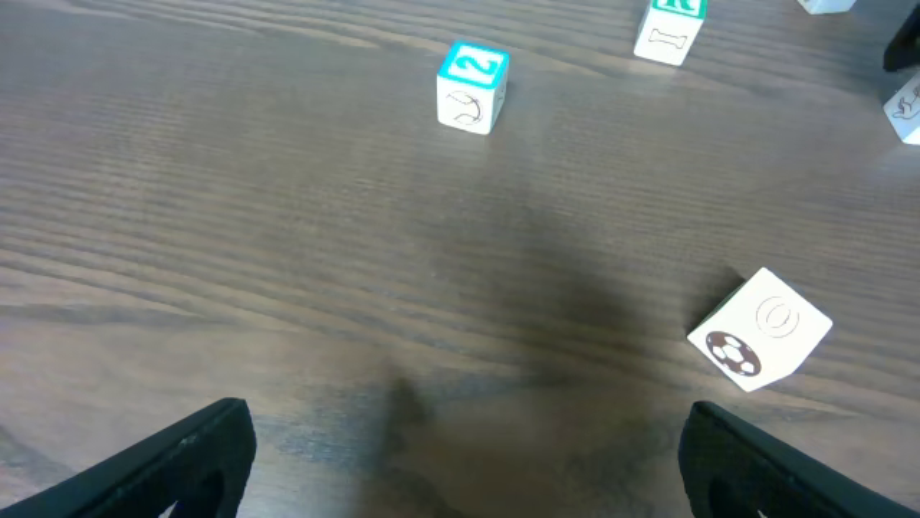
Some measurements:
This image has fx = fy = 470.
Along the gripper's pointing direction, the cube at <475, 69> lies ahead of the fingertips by 172 mm.
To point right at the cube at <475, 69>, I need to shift 6 mm to the right and 55 mm up.
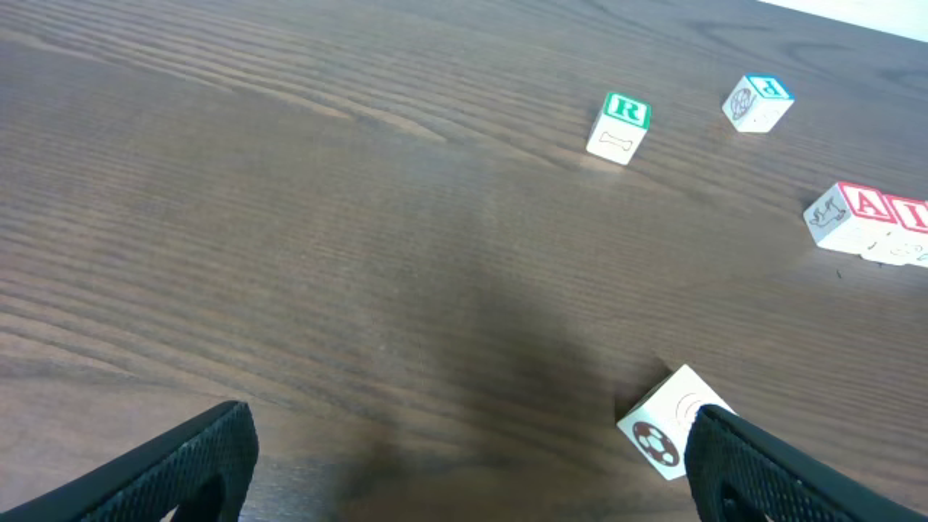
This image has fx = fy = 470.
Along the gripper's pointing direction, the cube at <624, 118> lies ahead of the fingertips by 230 mm.
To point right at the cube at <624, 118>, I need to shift 97 mm to the right and 24 mm up.
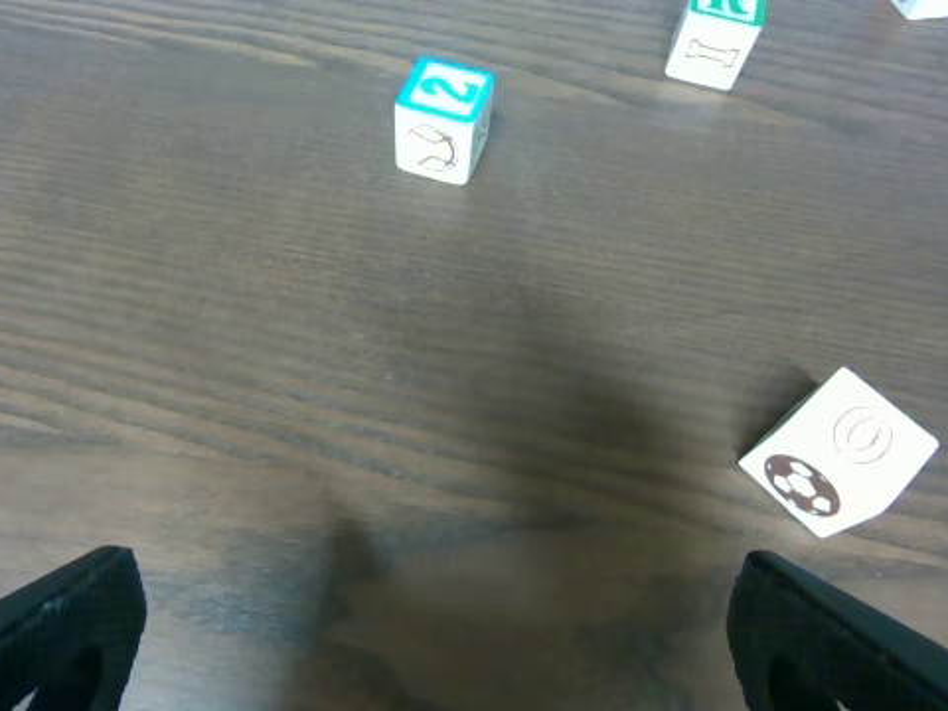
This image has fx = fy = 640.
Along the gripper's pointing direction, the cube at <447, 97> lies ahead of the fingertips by 170 mm.
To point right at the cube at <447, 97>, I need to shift 6 mm to the right and 55 mm up.
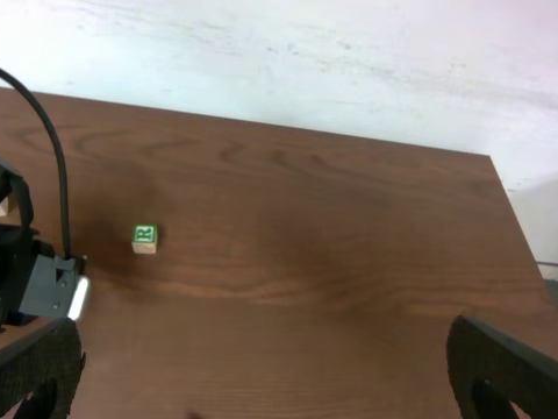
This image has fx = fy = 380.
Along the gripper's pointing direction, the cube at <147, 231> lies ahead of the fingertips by 385 mm.
